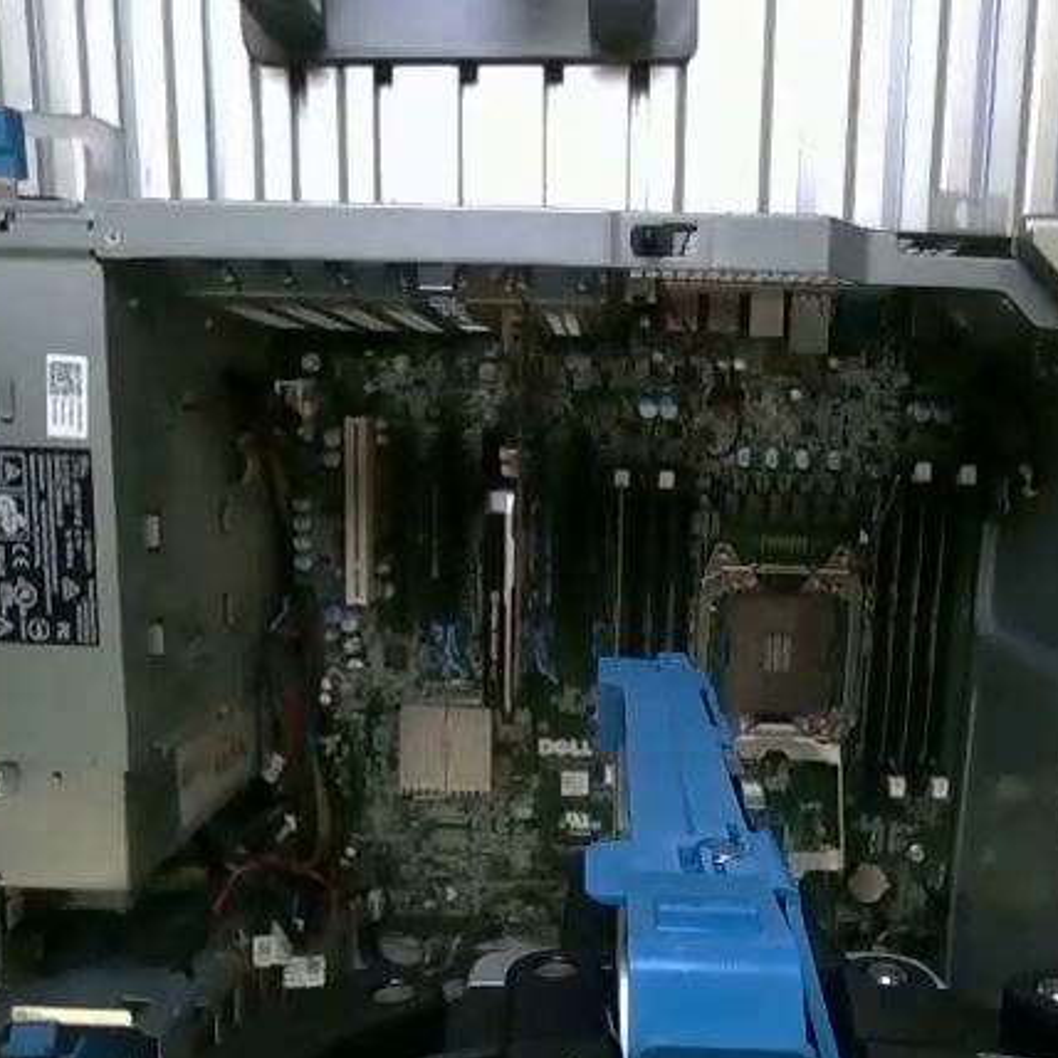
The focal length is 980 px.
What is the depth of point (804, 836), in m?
0.48
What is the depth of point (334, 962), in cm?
47.7
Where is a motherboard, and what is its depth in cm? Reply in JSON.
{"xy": [554, 505], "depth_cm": 46.2}
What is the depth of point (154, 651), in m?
0.35
